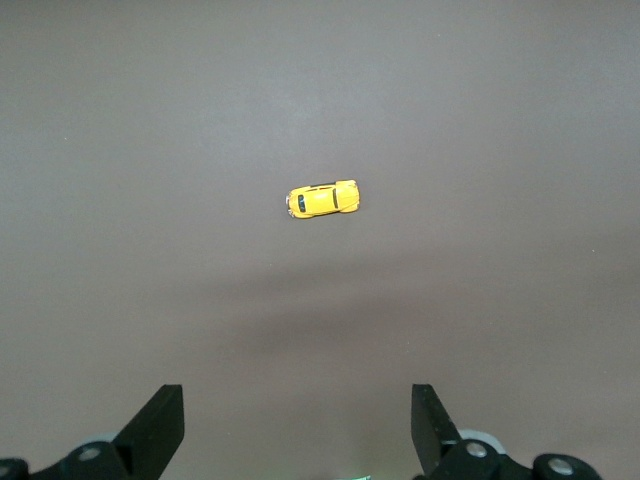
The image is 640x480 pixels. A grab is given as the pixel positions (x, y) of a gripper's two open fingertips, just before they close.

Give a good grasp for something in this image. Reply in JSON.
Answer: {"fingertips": [[320, 177], [325, 219]]}

